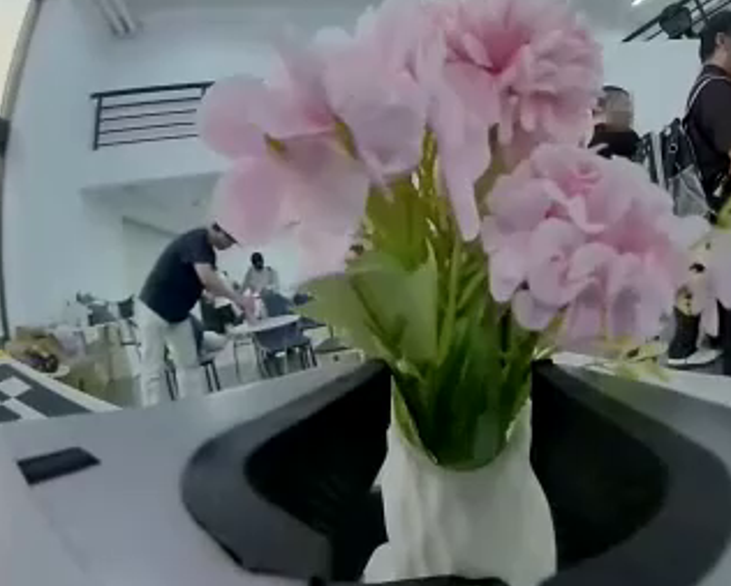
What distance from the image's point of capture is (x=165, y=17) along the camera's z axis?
389.9 centimetres

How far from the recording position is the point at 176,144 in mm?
3996

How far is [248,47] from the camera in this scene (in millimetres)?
4103

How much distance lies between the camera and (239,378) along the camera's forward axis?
12.494 feet

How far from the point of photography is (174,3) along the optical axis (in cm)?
385.6

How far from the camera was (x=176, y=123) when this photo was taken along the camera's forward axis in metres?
4.082

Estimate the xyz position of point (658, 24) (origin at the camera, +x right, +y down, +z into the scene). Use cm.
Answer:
(396.0, -355.3, 274.6)

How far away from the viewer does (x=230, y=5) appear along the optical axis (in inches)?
156.58

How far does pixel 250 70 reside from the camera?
4135mm

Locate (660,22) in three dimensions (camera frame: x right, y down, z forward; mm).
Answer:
(3948, -3544, 2684)

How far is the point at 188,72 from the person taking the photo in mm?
4019
